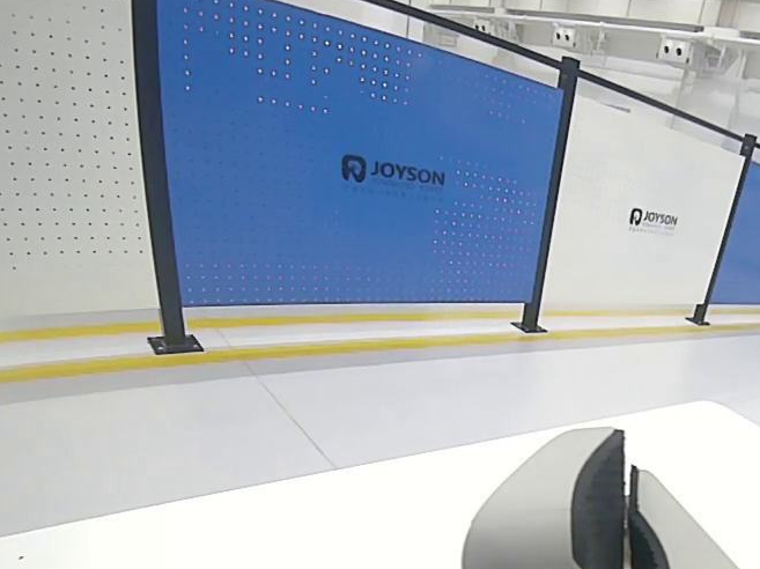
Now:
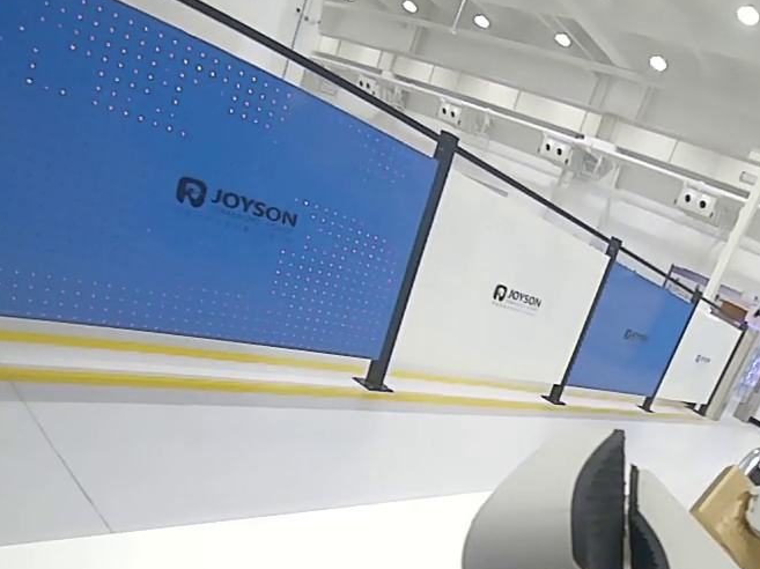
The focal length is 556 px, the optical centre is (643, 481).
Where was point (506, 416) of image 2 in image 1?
[652, 343]
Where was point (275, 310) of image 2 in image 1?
[438, 268]
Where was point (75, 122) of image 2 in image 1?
[246, 120]
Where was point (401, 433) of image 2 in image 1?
[557, 370]
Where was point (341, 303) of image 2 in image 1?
[492, 252]
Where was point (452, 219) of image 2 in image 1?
[581, 148]
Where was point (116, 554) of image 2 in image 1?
[362, 483]
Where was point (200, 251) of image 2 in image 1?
[369, 223]
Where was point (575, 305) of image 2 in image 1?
[712, 217]
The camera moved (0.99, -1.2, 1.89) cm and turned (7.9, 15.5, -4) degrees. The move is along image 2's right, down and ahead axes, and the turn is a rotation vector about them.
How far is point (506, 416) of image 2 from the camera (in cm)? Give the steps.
Match in image 1: (652, 343)
Lens distortion: small
Corrected for the turn = (652, 343) rotated by (-7.9, -15.5, 4) degrees = (507, 415)
Shift in x = 507 − 506 = 1 px, too small to triangulate
Depth ≈ 301.4 cm
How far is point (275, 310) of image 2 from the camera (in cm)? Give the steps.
Match in image 1: (438, 268)
Lens distortion: too large to triangulate
Depth ≈ 208.1 cm
